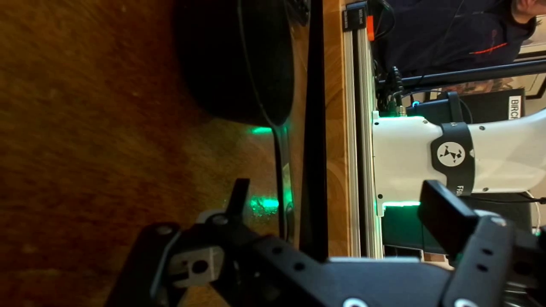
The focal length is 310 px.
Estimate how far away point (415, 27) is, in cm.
127.5
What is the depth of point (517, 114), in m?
0.809
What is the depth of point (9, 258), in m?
0.082
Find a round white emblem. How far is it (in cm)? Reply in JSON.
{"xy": [450, 152], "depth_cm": 45.4}
